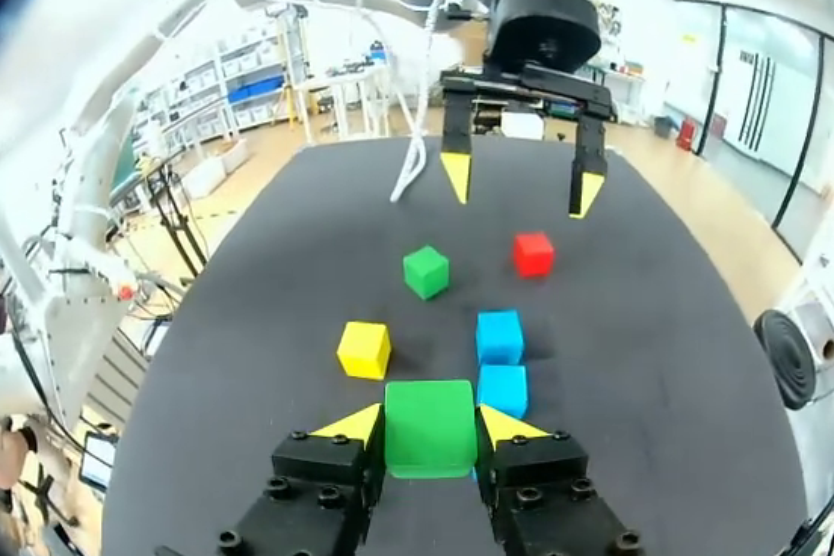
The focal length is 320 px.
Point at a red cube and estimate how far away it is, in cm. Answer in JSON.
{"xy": [531, 247], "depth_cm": 29.2}
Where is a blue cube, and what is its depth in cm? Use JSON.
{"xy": [497, 327], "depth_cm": 22.8}
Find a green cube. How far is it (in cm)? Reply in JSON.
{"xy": [426, 266], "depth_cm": 27.4}
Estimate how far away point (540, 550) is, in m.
0.041
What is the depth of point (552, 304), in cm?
28.1
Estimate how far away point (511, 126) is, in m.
2.174
